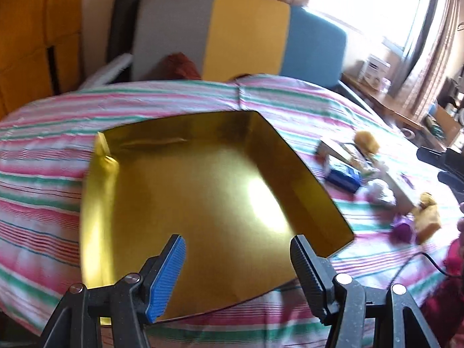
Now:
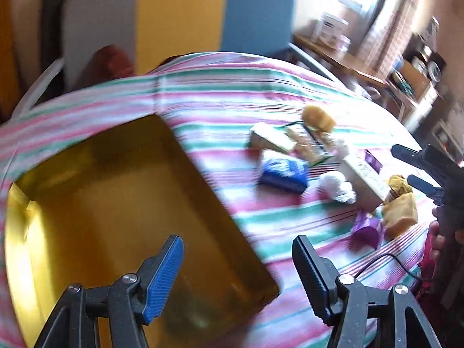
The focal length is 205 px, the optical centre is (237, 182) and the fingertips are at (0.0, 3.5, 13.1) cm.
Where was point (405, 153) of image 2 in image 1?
[430, 155]
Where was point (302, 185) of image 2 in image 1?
[356, 186]
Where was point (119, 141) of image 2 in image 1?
[208, 125]
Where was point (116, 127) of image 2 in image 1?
[208, 113]
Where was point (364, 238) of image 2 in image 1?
[400, 236]
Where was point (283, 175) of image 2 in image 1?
[345, 175]
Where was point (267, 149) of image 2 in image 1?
[331, 156]
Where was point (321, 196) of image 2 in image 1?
[369, 198]
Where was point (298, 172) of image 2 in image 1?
[354, 176]
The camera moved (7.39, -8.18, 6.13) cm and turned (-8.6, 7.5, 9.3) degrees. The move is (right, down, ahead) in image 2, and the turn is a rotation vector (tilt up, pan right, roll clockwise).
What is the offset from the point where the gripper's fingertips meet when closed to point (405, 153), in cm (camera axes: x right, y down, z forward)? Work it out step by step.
In image 1: (430, 155)
Lens distortion: too large to triangulate
Depth ≈ 18.9 cm
Right of the camera ≈ 20.9 cm
Down from the camera ≈ -3.7 cm
From the fingertips = (right, down, depth) − fingertips = (20.9, -3.7, 18.9) − (0.0, 3.5, 13.1) = (20.9, -7.2, 5.8) cm
Between the fingers? no
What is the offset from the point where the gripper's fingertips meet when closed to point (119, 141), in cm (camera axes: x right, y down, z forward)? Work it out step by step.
In image 1: (208, 125)
Lens distortion: too large to triangulate
Depth ≈ 26.4 cm
Right of the camera ≈ -17.5 cm
Down from the camera ≈ -6.2 cm
From the fingertips = (right, down, depth) − fingertips = (-17.5, -6.2, 26.4) − (0.0, 3.5, 13.1) = (-17.5, -9.7, 13.3) cm
Between the fingers? no
